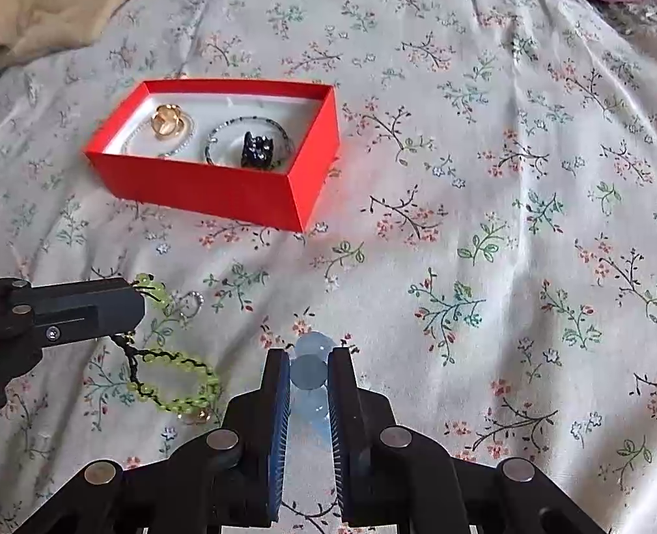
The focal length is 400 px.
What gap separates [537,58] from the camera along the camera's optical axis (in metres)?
0.318

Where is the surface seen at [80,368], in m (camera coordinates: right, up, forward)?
(-0.170, -0.071, 0.231)

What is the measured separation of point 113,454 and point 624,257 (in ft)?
1.172

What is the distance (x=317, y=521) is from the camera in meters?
0.169

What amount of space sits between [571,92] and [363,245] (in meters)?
0.267

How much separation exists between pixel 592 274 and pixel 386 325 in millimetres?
144

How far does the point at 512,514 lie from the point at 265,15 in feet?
1.560

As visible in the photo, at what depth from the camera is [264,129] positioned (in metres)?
0.280

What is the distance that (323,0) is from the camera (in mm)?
382

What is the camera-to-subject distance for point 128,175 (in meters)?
0.276

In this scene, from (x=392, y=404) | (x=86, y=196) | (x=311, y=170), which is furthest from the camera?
(x=86, y=196)

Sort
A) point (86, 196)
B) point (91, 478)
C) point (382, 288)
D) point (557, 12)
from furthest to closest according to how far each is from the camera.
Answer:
point (557, 12) → point (86, 196) → point (382, 288) → point (91, 478)

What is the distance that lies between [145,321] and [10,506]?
0.175 meters

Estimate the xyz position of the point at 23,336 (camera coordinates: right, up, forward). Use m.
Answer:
(-0.092, -0.022, 0.094)

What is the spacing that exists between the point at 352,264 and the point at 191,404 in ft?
0.423

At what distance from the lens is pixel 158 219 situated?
0.953 ft

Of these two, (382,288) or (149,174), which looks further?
(149,174)

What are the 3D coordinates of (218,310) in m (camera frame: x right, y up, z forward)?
(-0.069, -0.028, 0.243)

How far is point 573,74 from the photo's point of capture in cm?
30.5

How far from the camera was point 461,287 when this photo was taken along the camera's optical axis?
231mm

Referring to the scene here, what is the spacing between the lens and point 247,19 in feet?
1.276

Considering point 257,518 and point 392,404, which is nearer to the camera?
point 257,518

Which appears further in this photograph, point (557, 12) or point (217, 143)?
point (557, 12)
